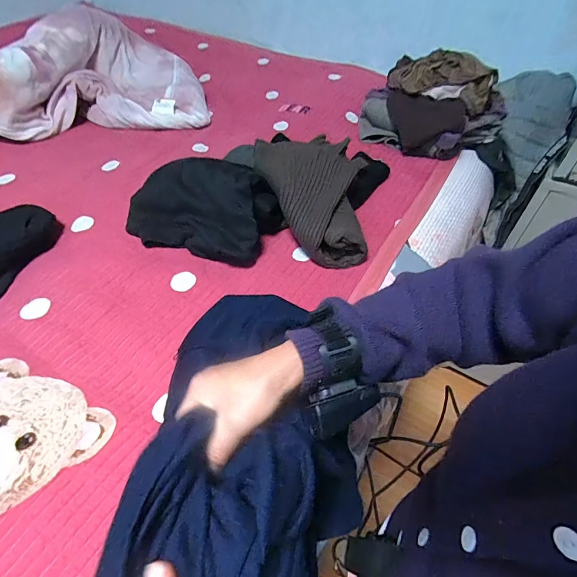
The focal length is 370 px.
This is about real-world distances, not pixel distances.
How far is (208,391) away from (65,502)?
27.5cm

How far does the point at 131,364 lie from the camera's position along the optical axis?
54.9cm

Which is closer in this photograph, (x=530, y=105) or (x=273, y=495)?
(x=273, y=495)

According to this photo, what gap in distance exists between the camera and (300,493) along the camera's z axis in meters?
0.291

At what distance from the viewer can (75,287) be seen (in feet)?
2.048

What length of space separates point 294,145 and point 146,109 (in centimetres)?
55.0

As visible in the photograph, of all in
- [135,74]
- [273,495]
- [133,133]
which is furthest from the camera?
[135,74]

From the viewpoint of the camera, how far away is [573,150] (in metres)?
0.785

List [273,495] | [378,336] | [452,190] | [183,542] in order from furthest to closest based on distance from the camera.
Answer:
[452,190] → [378,336] → [273,495] → [183,542]

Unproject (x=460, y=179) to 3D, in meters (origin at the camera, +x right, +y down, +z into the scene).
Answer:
(0.420, -0.266, 0.907)

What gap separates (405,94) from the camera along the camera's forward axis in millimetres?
938

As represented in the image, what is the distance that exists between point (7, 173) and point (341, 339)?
94.7 cm

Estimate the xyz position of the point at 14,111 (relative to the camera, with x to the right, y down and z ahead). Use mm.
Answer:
(-676, -437, 918)

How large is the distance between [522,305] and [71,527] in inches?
19.51

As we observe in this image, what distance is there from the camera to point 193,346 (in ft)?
1.806

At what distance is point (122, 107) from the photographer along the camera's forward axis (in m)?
1.004

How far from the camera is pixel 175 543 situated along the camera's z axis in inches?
9.31

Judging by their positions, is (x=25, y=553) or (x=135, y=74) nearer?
(x=25, y=553)

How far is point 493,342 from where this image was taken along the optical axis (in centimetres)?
31.4

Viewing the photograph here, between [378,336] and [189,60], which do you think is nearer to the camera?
[378,336]

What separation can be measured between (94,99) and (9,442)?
0.938 m

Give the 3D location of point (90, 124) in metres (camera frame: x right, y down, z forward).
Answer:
(-0.559, -0.463, 1.047)

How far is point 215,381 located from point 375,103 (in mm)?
964
